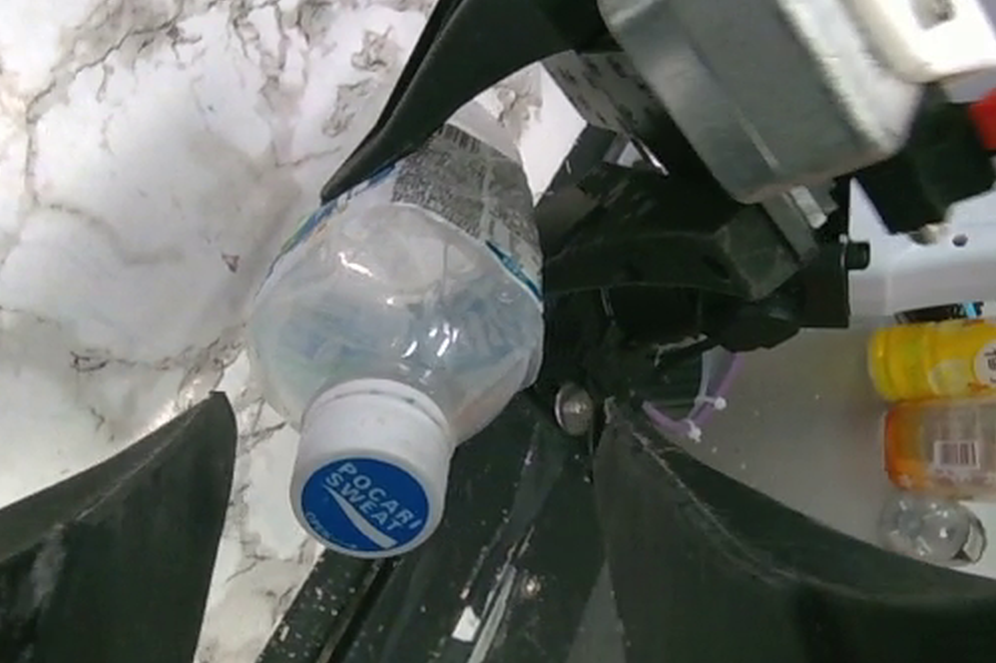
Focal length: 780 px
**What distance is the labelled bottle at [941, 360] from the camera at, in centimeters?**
67.0 cm.

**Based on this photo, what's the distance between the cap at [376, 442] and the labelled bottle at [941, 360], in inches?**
26.9 in.

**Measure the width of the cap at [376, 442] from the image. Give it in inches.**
1.1 in.

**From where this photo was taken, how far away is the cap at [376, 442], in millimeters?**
147 mm.

